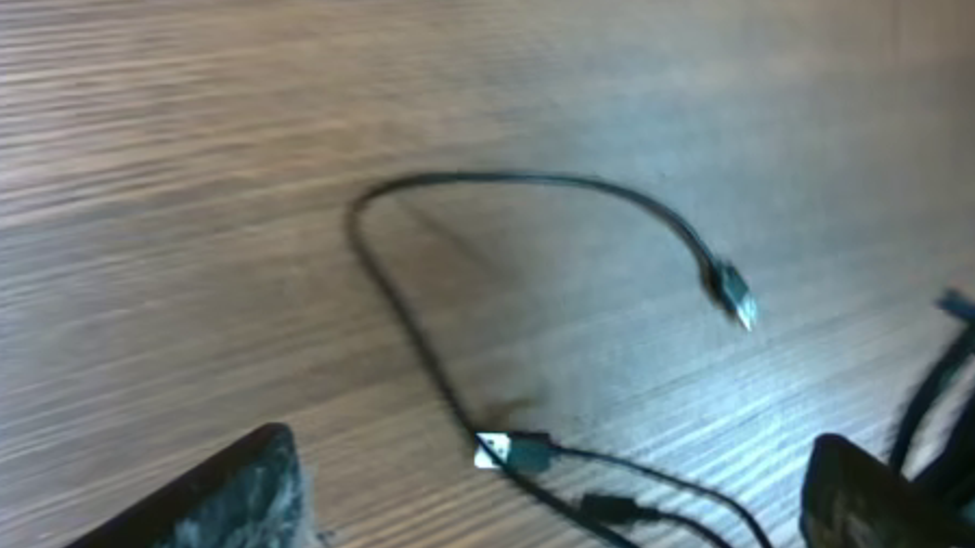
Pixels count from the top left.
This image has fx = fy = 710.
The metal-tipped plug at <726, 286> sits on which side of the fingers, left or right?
right
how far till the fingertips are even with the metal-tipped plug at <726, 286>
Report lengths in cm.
20.6 cm
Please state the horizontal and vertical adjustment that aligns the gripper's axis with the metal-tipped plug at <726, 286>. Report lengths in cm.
right by 7.6 cm, then down by 10.0 cm
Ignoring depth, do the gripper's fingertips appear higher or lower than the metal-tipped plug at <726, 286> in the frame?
lower
